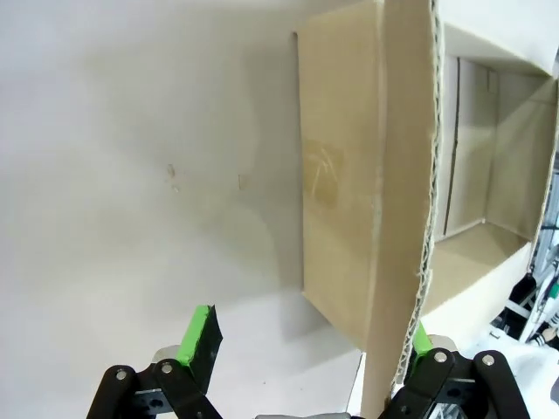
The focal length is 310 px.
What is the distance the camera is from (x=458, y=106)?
33.8 cm

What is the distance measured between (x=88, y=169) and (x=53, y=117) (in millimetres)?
47

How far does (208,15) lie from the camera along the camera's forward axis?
0.627 ft

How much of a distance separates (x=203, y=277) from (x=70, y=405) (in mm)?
214

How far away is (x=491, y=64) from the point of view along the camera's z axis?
30.6cm

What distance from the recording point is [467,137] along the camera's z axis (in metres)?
0.36

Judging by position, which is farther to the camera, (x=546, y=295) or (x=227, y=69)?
(x=546, y=295)

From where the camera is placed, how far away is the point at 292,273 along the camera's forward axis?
31.0 cm

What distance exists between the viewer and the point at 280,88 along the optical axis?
23.9cm

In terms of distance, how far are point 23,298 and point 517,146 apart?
2.011 ft

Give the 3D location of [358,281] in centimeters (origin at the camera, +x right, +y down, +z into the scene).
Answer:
(5.1, 3.9, 21.5)

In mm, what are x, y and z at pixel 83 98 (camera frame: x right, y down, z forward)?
(-139, -87, 173)

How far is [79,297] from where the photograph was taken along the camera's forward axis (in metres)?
0.22

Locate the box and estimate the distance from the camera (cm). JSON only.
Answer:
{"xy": [341, 174], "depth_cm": 20.9}

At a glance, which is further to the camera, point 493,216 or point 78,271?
point 493,216

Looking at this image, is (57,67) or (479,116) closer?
(57,67)

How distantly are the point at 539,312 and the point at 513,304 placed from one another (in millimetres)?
203

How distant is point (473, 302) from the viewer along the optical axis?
12.84 inches
